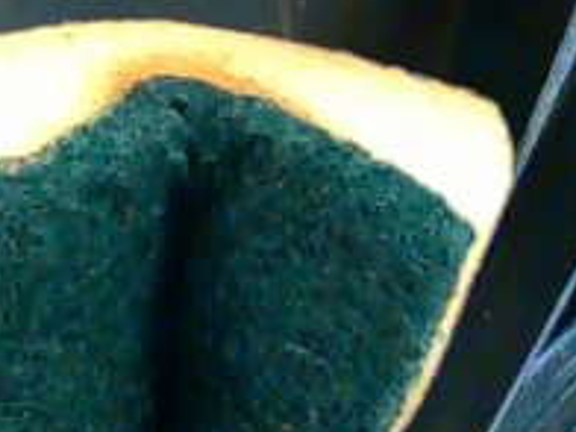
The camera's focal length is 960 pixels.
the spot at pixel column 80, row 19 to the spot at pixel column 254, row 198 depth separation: 0.110 m
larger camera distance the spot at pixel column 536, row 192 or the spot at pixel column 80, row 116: The spot at pixel column 536, row 192
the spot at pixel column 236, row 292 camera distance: 0.071 m
